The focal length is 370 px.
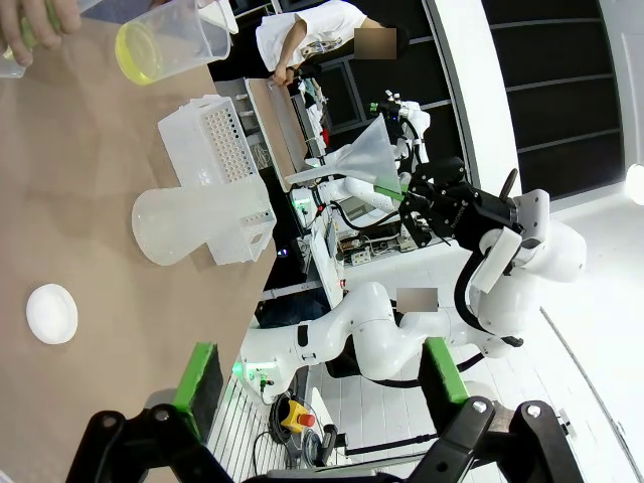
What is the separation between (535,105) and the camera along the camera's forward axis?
4.110m

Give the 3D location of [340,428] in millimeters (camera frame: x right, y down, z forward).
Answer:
(181, 1580, 2930)

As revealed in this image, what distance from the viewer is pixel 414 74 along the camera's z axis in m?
4.407

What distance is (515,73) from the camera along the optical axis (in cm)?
394.3

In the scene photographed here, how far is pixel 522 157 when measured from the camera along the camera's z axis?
447.9 centimetres

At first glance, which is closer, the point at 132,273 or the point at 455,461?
the point at 455,461

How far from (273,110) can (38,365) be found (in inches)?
77.49

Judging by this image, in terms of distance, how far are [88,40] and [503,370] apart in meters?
3.460

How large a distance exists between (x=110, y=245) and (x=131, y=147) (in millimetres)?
157

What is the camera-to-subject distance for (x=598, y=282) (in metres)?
3.194

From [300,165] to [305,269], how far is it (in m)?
0.749

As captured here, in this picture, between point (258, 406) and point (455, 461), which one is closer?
point (455, 461)

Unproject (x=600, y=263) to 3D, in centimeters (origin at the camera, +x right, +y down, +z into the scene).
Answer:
(330.4, 17.9, 339.6)

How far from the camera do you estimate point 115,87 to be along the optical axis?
41.9 cm

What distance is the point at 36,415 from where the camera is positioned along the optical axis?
20.6 cm

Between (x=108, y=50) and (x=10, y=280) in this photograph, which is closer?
(x=10, y=280)

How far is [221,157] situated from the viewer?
0.735 meters

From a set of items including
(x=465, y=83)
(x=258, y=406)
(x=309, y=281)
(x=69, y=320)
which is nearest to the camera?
(x=69, y=320)

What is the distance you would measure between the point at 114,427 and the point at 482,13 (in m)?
5.049

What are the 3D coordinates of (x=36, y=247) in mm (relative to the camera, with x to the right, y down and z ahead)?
(-254, -1, 257)

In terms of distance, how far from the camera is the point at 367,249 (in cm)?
523.9

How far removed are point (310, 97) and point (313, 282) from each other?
8.776 feet

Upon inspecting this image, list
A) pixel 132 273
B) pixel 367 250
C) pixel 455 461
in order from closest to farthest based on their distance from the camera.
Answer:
1. pixel 455 461
2. pixel 132 273
3. pixel 367 250
